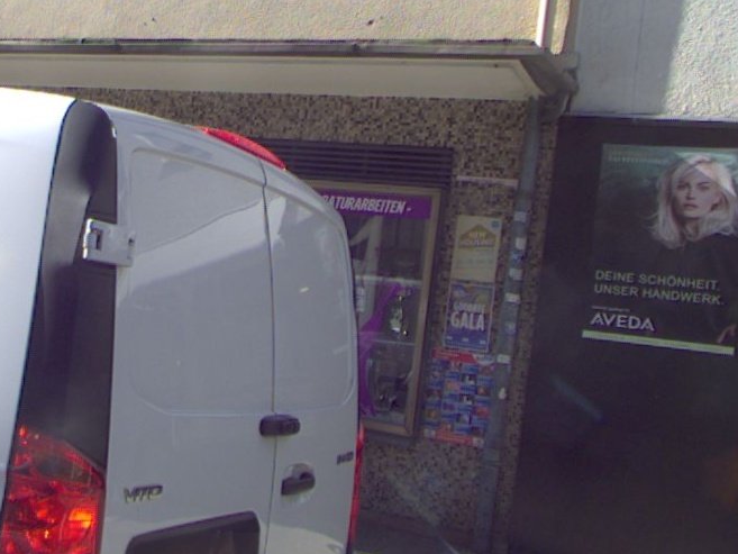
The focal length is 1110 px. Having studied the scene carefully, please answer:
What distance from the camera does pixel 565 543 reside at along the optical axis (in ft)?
24.4

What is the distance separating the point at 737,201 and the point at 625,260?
0.70 meters

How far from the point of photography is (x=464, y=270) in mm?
7868

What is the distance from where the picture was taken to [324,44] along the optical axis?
7.05 meters

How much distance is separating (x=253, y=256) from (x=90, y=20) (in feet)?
22.7

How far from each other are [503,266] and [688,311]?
112cm

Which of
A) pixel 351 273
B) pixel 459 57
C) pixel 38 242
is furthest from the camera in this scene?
pixel 459 57

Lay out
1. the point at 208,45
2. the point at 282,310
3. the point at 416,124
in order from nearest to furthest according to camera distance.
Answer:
the point at 282,310 → the point at 416,124 → the point at 208,45

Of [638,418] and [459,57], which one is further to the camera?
[638,418]

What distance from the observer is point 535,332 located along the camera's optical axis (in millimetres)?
7673

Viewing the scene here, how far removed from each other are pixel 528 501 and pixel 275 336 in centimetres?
520

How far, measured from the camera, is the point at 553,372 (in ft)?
24.9

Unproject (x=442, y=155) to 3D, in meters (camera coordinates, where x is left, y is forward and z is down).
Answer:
(-0.46, 7.93, -0.80)

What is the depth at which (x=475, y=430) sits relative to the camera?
7.76m

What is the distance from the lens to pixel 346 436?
125 inches

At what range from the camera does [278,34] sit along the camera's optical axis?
8363mm

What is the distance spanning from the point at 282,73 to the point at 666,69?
2.39 meters

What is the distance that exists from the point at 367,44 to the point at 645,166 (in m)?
2.03

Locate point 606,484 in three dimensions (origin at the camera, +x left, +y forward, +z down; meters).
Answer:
(-1.41, 7.44, 1.24)

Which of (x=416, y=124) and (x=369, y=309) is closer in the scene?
(x=369, y=309)

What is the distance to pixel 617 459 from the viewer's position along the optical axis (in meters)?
7.43

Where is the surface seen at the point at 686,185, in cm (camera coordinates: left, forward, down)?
(-187, 744, -54)

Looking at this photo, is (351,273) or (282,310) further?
(351,273)
